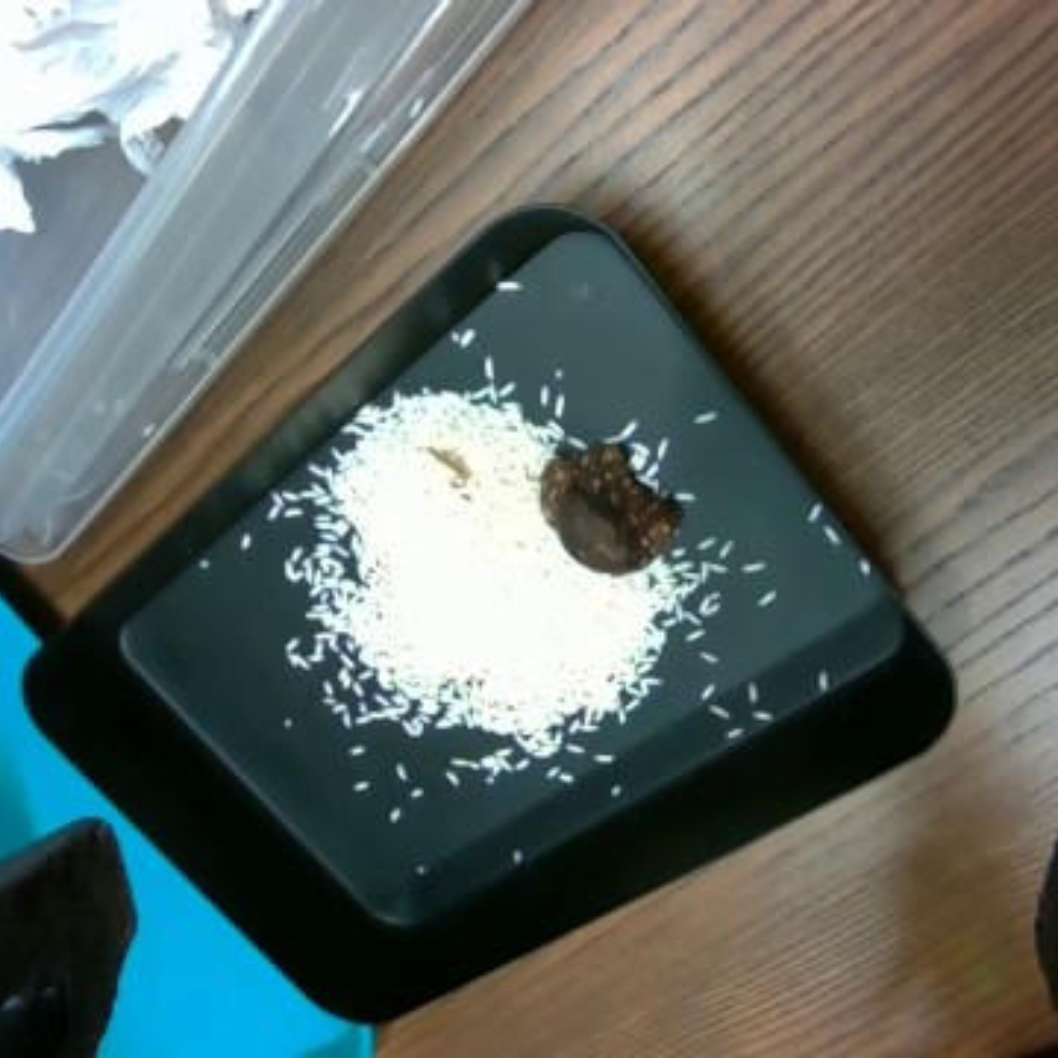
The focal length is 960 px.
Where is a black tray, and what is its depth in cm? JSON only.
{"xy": [389, 909], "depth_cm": 38.7}
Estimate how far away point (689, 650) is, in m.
0.31
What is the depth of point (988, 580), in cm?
28.8
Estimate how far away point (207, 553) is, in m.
0.34
